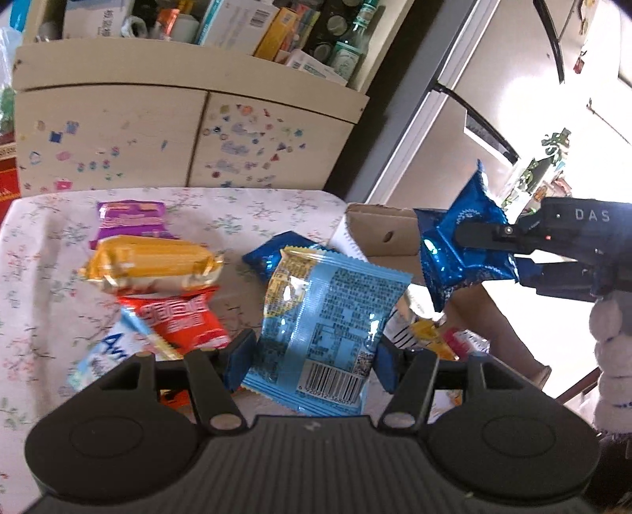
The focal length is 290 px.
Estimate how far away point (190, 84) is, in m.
0.285
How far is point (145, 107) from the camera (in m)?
0.274
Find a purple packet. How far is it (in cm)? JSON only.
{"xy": [130, 220], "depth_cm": 25.6}
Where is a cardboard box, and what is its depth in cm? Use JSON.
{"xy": [379, 233], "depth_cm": 37.3}
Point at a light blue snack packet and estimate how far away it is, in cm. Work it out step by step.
Position in the image: (327, 328)
Edge pixels: (263, 316), (375, 349)
Size in pixels = √((375 - 263)² + (349 - 316)²) = 117 px
Actual size ≈ 5.2 cm
Distance = focal length × actual size / size in pixels = 290 × 5.2 / 117 = 12.9 cm
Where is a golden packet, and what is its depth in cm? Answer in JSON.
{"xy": [150, 262], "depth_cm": 20.3}
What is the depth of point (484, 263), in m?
0.163
